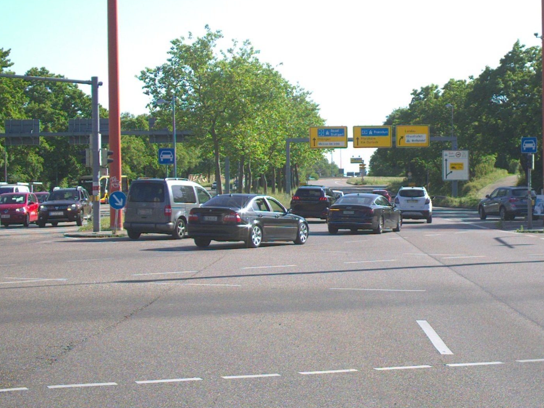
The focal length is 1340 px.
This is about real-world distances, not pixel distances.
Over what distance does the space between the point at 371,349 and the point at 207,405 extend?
3.56 m

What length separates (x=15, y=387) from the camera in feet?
35.2

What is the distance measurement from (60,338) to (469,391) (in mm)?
5092

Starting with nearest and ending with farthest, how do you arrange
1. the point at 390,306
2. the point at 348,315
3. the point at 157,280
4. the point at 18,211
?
the point at 348,315 < the point at 390,306 < the point at 157,280 < the point at 18,211

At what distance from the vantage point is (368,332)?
14433 millimetres

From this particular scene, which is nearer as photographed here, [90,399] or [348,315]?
[90,399]

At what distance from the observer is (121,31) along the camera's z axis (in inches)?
1893

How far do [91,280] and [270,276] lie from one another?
3111 mm

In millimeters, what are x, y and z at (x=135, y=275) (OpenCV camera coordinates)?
(-2367, 1232, 23258)

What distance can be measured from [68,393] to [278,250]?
21.9 m

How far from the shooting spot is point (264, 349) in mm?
12937

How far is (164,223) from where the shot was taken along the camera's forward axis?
39598 mm

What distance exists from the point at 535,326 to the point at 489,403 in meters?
5.49

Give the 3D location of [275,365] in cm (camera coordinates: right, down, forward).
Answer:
(3, 142, 1187)

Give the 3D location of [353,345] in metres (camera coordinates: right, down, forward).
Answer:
(0.81, 1.39, 13.25)

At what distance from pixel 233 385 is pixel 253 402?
792mm

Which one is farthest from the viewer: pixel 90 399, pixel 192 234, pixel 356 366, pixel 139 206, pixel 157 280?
pixel 139 206

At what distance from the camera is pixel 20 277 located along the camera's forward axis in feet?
75.2

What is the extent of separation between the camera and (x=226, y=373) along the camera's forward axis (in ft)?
37.4

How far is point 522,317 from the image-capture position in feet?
52.6

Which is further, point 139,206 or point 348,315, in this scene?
point 139,206

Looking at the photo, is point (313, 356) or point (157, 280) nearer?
point (313, 356)

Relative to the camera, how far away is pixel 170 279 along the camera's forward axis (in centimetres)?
2228
